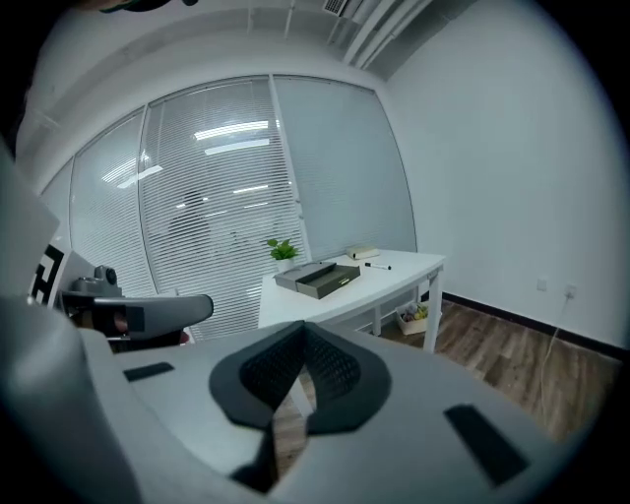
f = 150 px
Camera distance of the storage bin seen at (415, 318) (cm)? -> Around 104.7 centimeters
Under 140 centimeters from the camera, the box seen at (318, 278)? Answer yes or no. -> Yes
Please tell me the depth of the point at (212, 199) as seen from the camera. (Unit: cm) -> Around 78.5 centimeters
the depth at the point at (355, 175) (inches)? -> Around 41.9 inches
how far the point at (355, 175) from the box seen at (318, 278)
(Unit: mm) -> Around 886 millimeters
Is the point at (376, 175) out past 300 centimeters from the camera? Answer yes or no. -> No
